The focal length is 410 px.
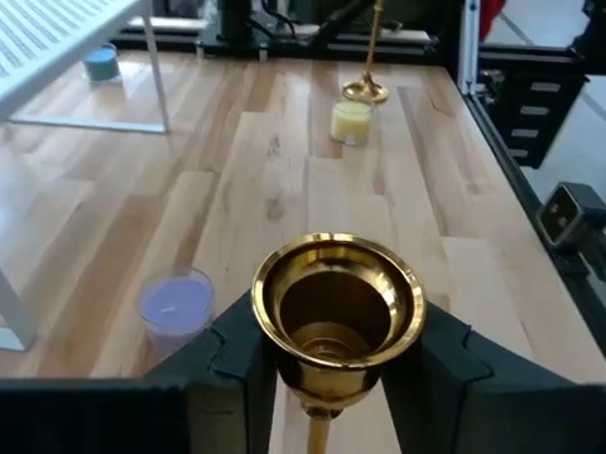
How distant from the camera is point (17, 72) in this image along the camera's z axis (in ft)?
0.885

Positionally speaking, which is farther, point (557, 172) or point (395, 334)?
point (557, 172)

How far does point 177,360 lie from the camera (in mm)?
62

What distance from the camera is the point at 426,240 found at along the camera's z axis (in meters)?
0.406

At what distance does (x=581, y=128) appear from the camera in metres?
2.359

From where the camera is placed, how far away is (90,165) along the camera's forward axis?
1.521ft

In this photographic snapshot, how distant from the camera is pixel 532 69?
0.703 meters

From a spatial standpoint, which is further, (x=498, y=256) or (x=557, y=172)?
(x=557, y=172)

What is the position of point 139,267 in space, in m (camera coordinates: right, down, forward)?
(-0.145, 0.036, 0.355)

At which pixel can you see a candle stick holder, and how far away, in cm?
[342,309], 9.7 cm

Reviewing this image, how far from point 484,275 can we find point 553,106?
1.707ft

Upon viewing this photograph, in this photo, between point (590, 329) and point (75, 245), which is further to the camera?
point (75, 245)

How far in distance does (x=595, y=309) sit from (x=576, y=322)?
0.017 metres

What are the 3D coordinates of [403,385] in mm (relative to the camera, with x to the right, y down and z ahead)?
(19, 30, 79)

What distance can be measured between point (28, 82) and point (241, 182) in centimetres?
23.3

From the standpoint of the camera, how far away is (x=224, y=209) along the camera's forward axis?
422 millimetres

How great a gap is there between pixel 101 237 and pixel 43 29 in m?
0.187

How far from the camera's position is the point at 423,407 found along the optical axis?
2.79 inches
